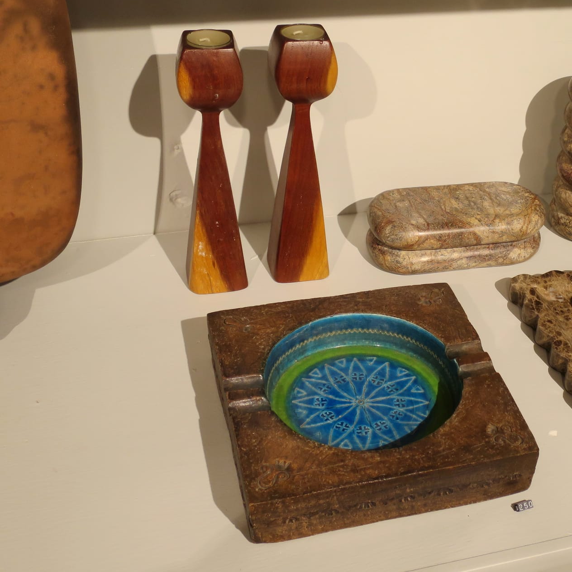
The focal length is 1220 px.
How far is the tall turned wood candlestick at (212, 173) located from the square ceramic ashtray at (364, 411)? around 225 mm
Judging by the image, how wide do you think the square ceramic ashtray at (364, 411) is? around 221 mm
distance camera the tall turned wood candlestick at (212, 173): around 947 mm
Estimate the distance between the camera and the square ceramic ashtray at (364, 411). around 878 mm
